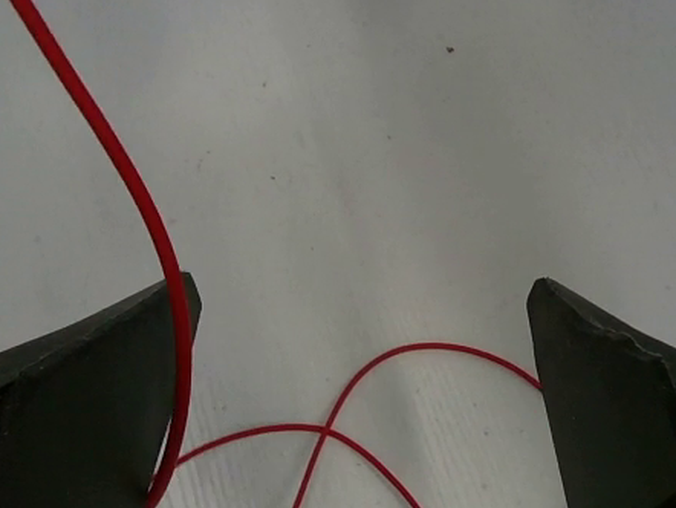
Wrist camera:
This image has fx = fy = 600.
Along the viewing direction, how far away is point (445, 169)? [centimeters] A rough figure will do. ~32cm.
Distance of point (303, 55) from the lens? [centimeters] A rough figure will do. ~33cm.
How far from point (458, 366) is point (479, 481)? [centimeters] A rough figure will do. ~5cm.
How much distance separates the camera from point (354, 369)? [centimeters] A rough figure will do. ~29cm.
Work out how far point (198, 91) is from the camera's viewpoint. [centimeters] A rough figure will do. ~33cm.
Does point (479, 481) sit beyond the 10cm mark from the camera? Yes.
